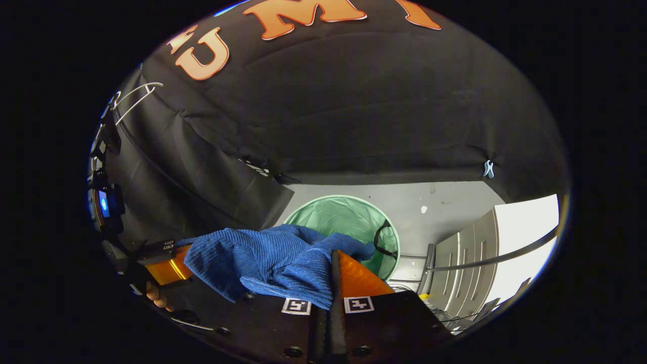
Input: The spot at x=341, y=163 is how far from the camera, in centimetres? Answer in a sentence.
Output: Seen from the camera, the spot at x=341, y=163 lies at a depth of 100.4 cm.
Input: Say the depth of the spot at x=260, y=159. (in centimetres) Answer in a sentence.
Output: The spot at x=260, y=159 has a depth from the camera of 95.8 cm.
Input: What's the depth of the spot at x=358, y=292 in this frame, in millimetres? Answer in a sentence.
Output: Seen from the camera, the spot at x=358, y=292 lies at a depth of 75 mm.
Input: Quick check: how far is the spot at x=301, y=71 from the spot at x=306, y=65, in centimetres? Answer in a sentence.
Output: The real-world distance between the spot at x=301, y=71 and the spot at x=306, y=65 is approximately 3.5 cm.
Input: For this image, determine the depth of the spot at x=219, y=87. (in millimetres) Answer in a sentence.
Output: The spot at x=219, y=87 appears at a camera distance of 498 mm.
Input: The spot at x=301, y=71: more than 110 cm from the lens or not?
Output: no
